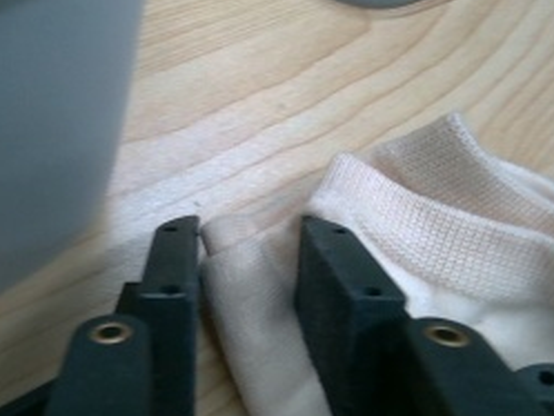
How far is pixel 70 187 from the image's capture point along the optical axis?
7.6 centimetres

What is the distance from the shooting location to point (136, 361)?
59 millimetres

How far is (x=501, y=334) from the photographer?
0.112m

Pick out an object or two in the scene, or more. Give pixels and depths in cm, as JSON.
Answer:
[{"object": "sock", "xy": [254, 332], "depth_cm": 9.2}, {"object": "ribbed cuff", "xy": [486, 199], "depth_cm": 11.3}]

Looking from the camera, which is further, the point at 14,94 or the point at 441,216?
the point at 441,216

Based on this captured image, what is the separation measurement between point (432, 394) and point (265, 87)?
10.9 centimetres

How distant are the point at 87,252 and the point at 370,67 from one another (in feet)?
0.368

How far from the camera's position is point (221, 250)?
9.9 cm

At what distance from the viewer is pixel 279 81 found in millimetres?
152

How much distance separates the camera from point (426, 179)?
0.383 feet

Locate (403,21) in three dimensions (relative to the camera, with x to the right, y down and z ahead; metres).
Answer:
(0.045, -0.068, 0.187)

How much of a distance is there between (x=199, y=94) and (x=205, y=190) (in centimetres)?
3.2

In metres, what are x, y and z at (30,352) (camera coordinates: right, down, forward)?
(-0.050, 0.030, 0.091)

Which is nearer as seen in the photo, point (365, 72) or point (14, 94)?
point (14, 94)

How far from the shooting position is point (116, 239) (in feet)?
0.359

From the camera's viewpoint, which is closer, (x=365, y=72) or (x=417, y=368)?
(x=417, y=368)

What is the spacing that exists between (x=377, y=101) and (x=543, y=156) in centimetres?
6.1

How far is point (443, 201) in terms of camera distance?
0.116 metres
